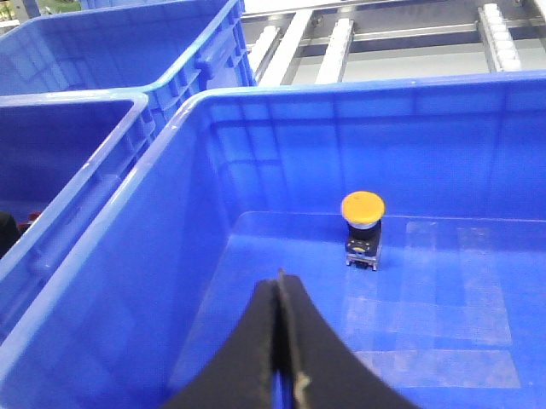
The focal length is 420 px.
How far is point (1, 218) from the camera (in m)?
0.412
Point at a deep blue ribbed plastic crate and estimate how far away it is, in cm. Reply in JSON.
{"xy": [171, 50], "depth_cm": 71.1}
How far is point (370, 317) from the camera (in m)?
0.354
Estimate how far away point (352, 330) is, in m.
0.345
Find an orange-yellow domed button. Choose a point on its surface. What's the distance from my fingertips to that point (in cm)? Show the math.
Where the fingertips would meet: pixel (278, 309), depth ≈ 11.7 cm
Orange-yellow domed button: pixel (363, 208), depth ≈ 36.0 cm
Ahead = object depth − fingertip depth = 36.0 − 11.7 = 24.3 cm
Right of the fingertips ≈ 7.4 cm
Down from the fingertips ≈ -2.1 cm
Total distance = √(ahead² + right² + down²) = √(24.3² + 7.4² + (-2.1)²) = 25.5 cm
